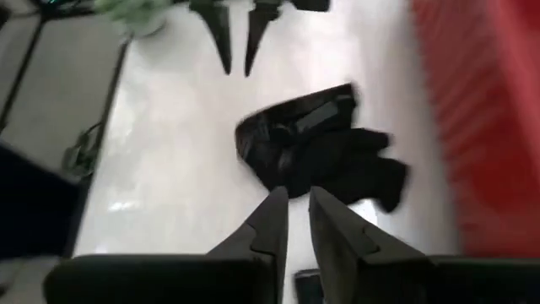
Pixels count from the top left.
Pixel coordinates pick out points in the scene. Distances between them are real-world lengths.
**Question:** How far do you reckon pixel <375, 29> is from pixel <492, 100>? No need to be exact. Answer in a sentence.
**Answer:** Between pixel <375, 29> and pixel <492, 100>, the distance is 34 cm.

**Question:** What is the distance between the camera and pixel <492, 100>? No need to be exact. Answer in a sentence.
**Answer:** The distance between the lens and pixel <492, 100> is 28 cm.

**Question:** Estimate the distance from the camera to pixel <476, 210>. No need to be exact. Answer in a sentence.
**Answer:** From the viewpoint of this photo, pixel <476, 210> is 34 cm away.

